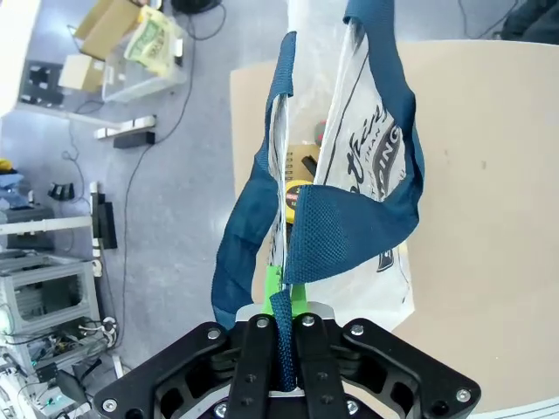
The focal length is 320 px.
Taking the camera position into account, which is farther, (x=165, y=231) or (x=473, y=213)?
(x=165, y=231)

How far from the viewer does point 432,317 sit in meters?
0.40

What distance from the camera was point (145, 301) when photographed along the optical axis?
1.69 metres

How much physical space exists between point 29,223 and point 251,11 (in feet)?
5.41

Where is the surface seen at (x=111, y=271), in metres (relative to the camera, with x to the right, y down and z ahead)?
(-1.059, 0.363, 1.791)

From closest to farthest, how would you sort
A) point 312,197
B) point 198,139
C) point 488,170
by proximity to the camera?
point 312,197 < point 488,170 < point 198,139

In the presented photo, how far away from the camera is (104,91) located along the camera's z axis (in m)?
1.57

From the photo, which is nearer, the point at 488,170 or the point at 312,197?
the point at 312,197

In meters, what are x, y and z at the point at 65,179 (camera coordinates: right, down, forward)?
(-1.579, -0.254, 1.971)

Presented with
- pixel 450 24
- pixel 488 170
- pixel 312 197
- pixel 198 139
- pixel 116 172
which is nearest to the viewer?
pixel 312 197

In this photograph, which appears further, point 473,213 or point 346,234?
point 473,213

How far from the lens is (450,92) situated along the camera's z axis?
37.7 cm

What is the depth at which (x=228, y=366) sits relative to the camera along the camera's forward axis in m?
0.10

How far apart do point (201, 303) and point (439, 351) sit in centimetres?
133.9

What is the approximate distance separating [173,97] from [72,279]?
129.9 centimetres

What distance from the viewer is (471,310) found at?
377 millimetres

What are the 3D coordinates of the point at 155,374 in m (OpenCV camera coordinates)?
(-0.038, 0.050, 0.084)

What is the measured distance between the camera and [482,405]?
365 millimetres

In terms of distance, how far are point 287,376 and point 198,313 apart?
62.40 inches

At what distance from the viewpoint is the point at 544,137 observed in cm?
32.8

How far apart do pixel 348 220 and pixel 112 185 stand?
1.96m

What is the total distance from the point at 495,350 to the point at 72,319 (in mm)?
2113

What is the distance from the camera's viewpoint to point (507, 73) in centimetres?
34.2
